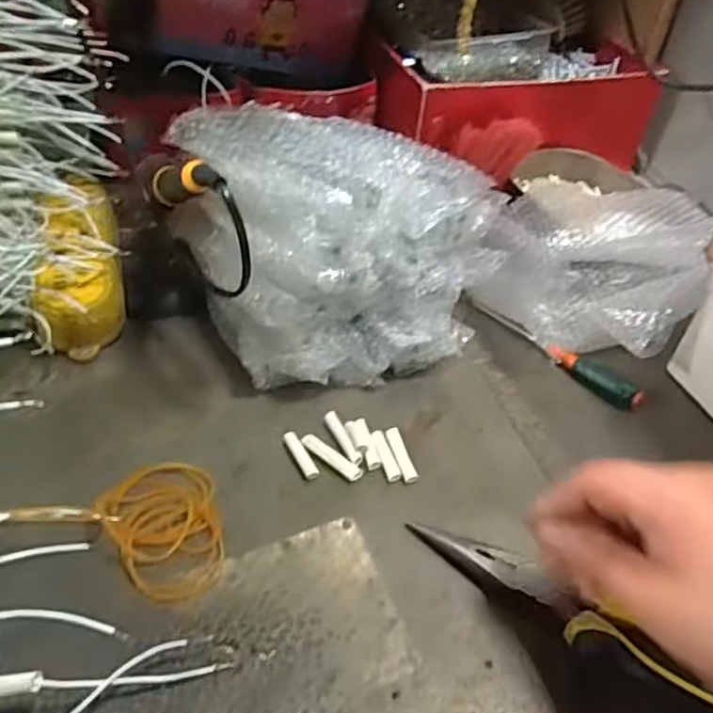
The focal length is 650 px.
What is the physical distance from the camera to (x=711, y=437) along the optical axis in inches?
17.27

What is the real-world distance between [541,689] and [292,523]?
0.148 meters

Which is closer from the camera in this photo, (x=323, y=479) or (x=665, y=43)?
(x=323, y=479)

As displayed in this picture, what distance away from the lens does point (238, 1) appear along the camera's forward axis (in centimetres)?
59.9

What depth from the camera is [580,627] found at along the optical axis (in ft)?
1.037

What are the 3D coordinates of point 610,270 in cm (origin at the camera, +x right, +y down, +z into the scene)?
(20.4, -6.9, 52.5)

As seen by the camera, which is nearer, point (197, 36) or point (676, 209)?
point (676, 209)

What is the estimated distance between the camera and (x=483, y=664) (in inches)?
12.37

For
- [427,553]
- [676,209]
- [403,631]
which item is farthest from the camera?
[676,209]

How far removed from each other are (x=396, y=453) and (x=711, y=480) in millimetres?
183

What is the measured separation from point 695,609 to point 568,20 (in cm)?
66.7

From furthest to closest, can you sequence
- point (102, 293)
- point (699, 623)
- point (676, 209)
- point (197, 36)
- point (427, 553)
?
point (197, 36) > point (676, 209) > point (102, 293) > point (427, 553) > point (699, 623)

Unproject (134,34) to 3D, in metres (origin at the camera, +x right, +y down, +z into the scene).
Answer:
(-0.221, -0.322, 0.651)

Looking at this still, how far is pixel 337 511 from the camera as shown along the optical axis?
0.369 m

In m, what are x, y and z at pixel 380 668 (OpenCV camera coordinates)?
(0.011, 0.146, 0.307)

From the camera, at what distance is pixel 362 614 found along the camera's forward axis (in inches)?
12.72

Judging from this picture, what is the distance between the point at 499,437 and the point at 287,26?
0.459 metres

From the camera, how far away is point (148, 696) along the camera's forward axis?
0.290 meters

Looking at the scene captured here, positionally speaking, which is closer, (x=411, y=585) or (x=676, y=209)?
(x=411, y=585)

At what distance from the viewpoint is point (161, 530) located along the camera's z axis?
0.346m

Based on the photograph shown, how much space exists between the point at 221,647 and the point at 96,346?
0.223 meters

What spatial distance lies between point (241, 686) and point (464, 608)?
0.116 m

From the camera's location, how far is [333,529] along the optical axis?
0.357 meters
